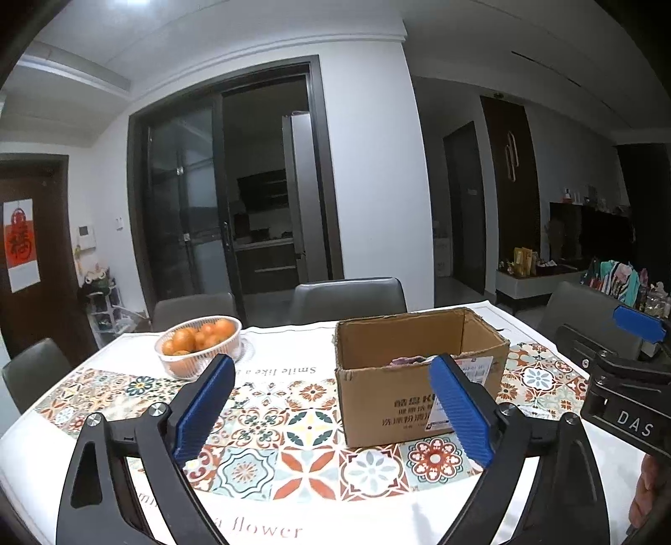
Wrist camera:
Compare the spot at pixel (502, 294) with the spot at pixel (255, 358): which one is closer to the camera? The closer one is the spot at pixel (255, 358).
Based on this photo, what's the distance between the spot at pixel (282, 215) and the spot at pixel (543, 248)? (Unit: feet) Roughly 11.6 ft in a straight line.
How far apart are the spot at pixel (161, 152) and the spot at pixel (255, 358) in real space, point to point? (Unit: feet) I get 6.1 ft.
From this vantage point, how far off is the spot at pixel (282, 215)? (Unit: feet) 11.9 ft or so.
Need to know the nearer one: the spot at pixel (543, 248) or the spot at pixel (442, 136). The spot at pixel (543, 248), I think.
